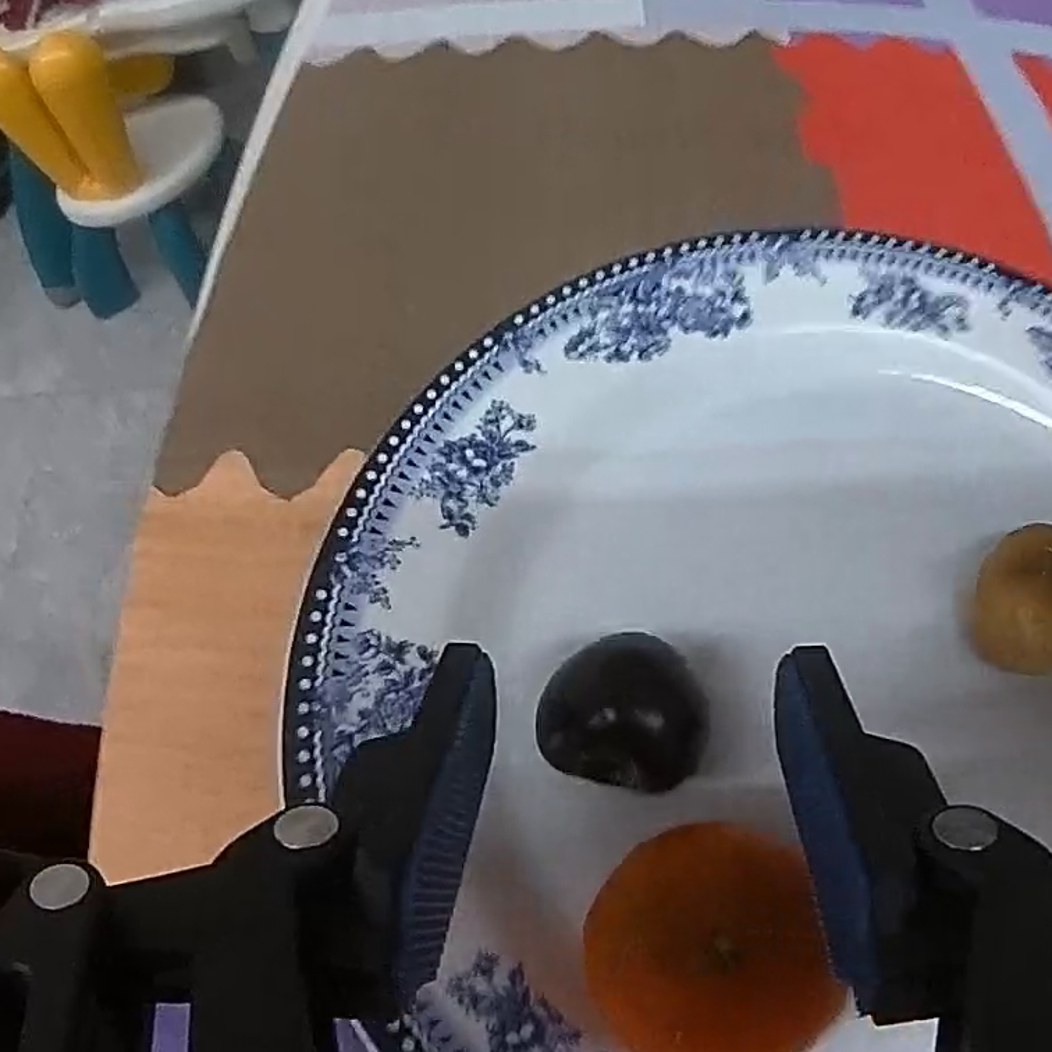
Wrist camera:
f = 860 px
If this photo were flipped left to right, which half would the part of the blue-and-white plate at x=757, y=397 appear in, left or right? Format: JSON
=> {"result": "left"}
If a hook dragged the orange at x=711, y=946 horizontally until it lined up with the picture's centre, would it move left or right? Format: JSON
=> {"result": "left"}
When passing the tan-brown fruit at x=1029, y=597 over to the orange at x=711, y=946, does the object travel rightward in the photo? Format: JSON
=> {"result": "no"}
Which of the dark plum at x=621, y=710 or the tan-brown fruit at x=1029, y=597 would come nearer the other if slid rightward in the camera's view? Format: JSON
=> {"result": "the dark plum"}
